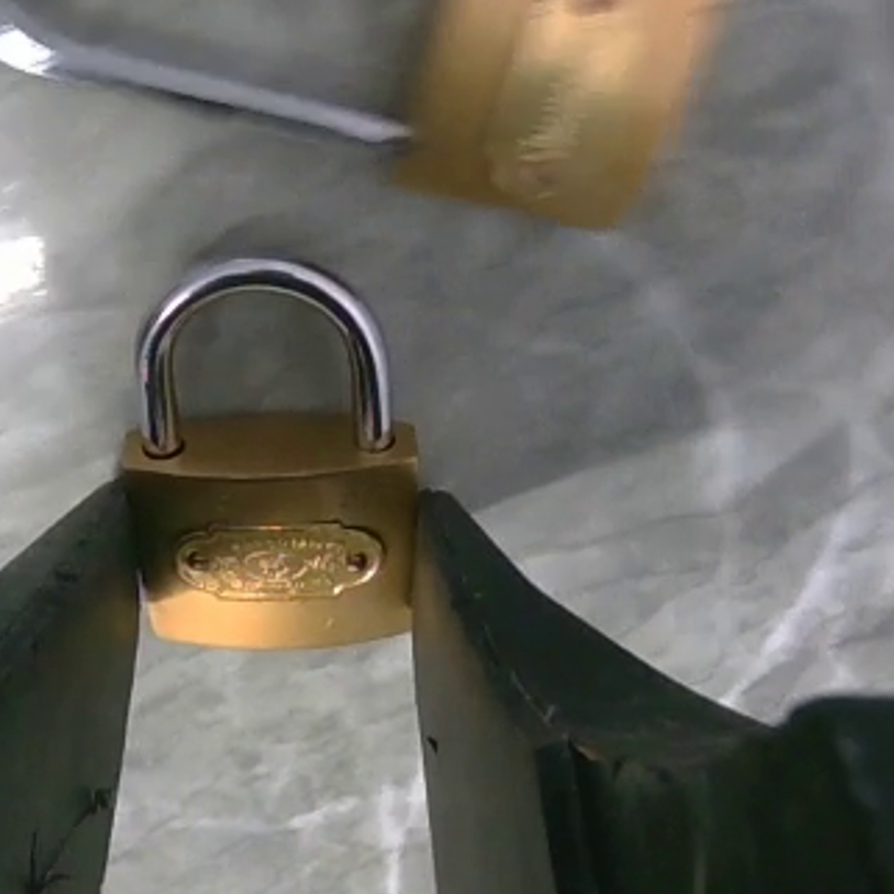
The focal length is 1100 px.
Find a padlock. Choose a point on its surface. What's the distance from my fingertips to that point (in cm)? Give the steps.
Where the fingertips would meet: at (273, 511), depth ~ 14.9 cm
Padlock: at (271, 519), depth ~ 13.9 cm
Forward = object depth - fingertip depth = 13.9 - 14.9 = -1.0 cm
Right of the fingertips ~ 0.0 cm
Down from the fingertips ~ 0.0 cm
Straight-line distance = sqrt(forward**2 + right**2 + down**2) = sqrt((-1.0)**2 + 0.0**2 + 0.0**2) = 1.0 cm
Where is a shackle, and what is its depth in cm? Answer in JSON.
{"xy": [215, 282], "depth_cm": 12.7}
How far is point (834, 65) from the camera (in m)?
0.12
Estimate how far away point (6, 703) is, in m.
0.08
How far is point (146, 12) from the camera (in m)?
0.11
